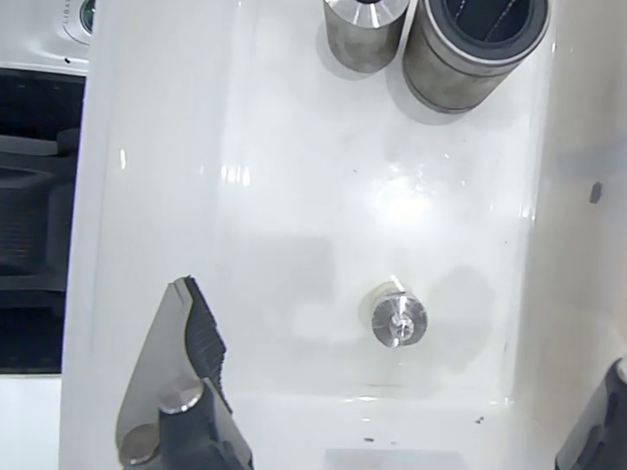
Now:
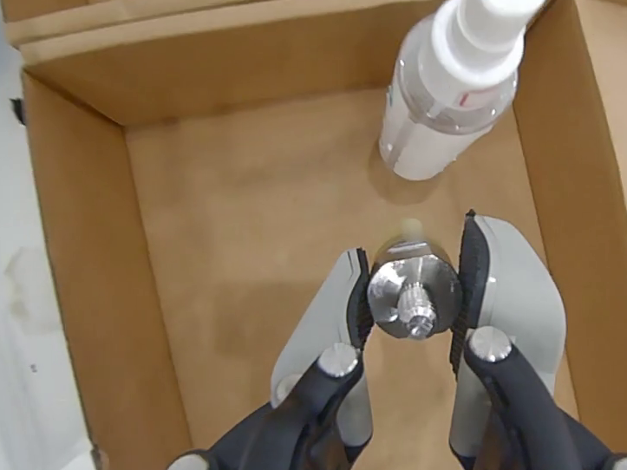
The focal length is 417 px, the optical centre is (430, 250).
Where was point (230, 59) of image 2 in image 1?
out of view
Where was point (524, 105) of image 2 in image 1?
out of view
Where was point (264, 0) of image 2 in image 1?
out of view
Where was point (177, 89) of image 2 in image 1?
out of view
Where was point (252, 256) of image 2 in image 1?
out of view
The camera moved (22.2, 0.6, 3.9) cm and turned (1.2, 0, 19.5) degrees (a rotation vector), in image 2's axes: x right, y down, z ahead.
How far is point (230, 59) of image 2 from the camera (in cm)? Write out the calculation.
Same point in image 1: out of view, so can't triangulate
Estimated depth ≈ 17.0 cm
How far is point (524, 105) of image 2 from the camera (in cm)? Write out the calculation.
Same point in image 1: out of view, so can't triangulate
Estimated depth ≈ 22.6 cm
